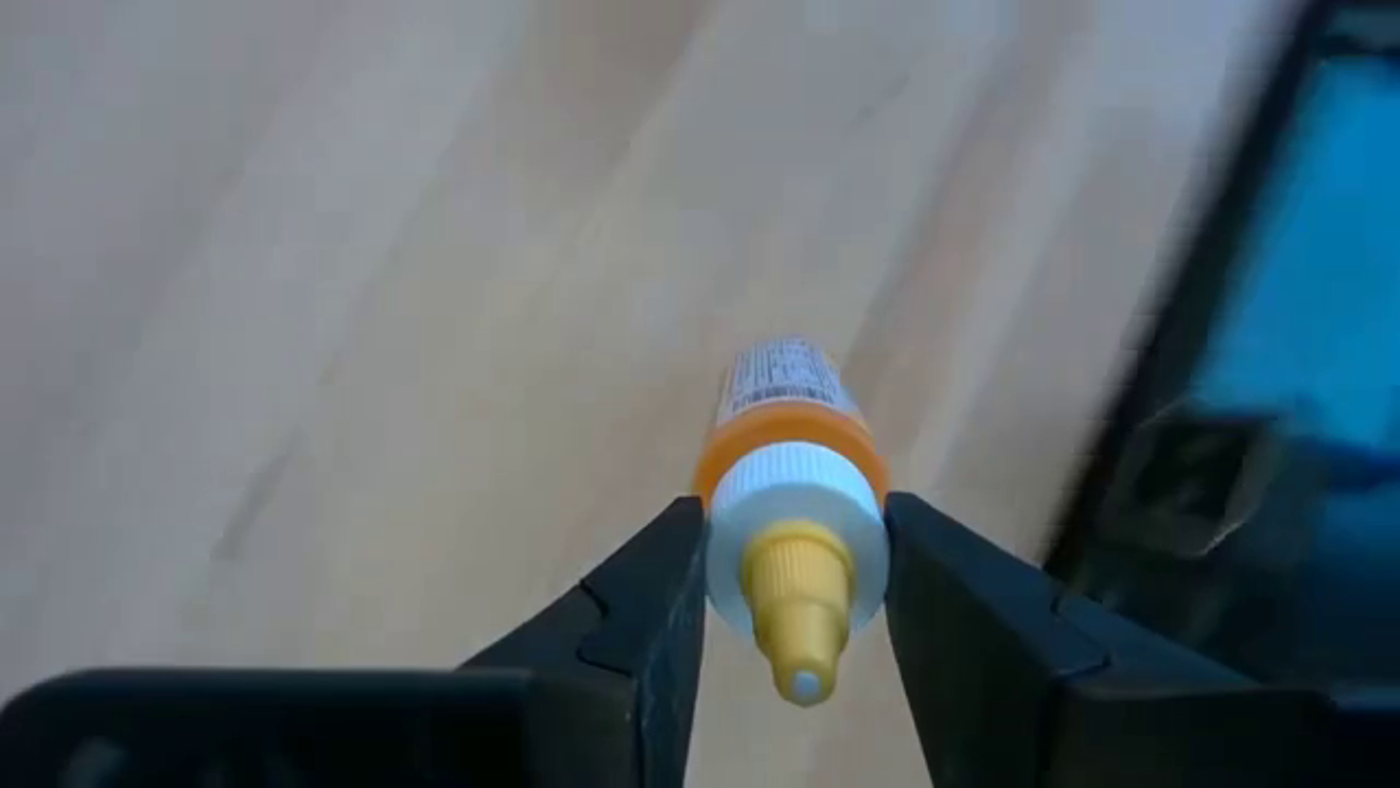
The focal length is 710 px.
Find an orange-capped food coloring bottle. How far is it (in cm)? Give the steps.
Location: (790, 471)
Endpoints: (709, 522), (882, 522)
Apparent size = 882 - 709 = 173 px
Physical size ~ 2.3 cm
Depth = focal length * physical size / apparent size = 710 * 2.3 / 173 = 9.4 cm
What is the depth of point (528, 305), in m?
0.215
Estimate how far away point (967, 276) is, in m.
0.242
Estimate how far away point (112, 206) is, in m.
0.194
